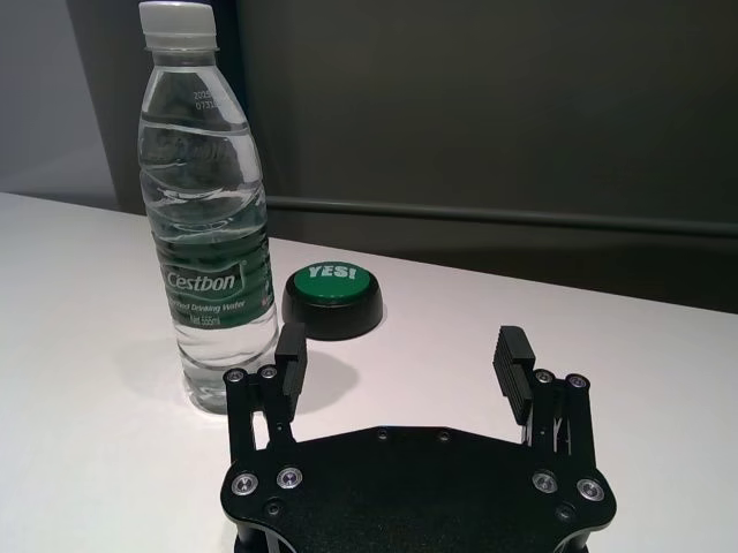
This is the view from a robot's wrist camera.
- How much more distant from the viewpoint is the point at (604,95) than the low black puck @ (334,297)? A rough figure will do. Tell me briefly.
- Depth difference is 17 in.
- what is distance of the point at (615,244) to the camera
A rough figure will do. Tell me briefly.
- Its depth is about 35 in.
- Estimate the camera's range to the point at (672,366). A rough figure will do. Tell me briefly.
- Looks like 13 in.
